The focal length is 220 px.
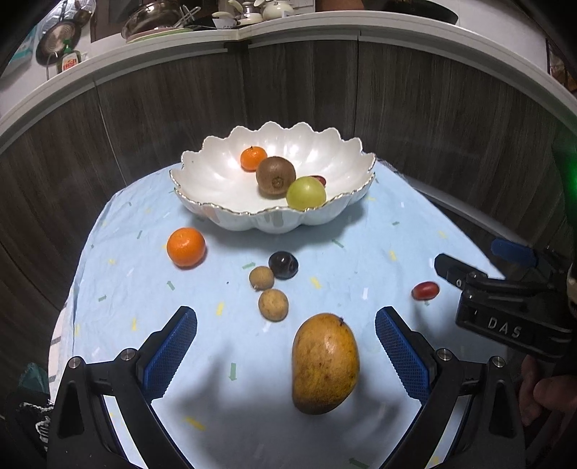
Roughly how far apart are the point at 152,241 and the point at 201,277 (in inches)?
4.20

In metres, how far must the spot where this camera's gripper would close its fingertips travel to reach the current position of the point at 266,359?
0.065

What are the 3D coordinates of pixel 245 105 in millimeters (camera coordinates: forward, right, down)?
(617, -134, -461)

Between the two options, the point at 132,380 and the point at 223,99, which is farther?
the point at 223,99

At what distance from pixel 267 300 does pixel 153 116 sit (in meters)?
0.540

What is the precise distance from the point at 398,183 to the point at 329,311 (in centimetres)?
26.1

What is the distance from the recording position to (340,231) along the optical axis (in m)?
0.262

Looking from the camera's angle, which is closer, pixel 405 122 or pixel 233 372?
pixel 233 372

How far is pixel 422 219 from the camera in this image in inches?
10.47

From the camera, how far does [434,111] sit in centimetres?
31.2

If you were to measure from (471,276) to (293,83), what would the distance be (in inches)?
23.26

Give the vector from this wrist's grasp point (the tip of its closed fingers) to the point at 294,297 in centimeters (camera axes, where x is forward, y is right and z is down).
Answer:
(7.1, 0.9, 1.4)

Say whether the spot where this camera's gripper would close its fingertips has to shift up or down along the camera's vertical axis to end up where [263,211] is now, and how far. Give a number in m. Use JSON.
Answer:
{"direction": "up", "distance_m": 0.063}

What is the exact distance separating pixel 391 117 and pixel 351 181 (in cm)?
25.4

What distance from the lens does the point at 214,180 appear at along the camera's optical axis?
337 mm

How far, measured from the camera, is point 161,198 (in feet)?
1.105

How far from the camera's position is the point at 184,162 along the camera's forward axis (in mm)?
295

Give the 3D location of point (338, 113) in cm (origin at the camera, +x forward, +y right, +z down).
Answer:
(46.2, 12.9, -32.1)

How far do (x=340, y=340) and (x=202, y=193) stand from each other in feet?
0.876

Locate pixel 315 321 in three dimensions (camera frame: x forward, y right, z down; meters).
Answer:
(0.149, 0.021, 0.054)

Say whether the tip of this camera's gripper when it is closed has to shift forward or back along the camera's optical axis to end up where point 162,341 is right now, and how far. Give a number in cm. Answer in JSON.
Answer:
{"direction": "back", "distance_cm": 5.6}

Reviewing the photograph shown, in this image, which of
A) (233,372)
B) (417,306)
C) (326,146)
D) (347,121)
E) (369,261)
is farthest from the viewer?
(347,121)

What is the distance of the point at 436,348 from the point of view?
0.147 m

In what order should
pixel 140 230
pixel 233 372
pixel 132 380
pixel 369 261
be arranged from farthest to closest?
1. pixel 140 230
2. pixel 369 261
3. pixel 233 372
4. pixel 132 380

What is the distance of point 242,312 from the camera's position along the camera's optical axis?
19.2cm

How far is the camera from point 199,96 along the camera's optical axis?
0.484m

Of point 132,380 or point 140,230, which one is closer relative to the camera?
point 132,380
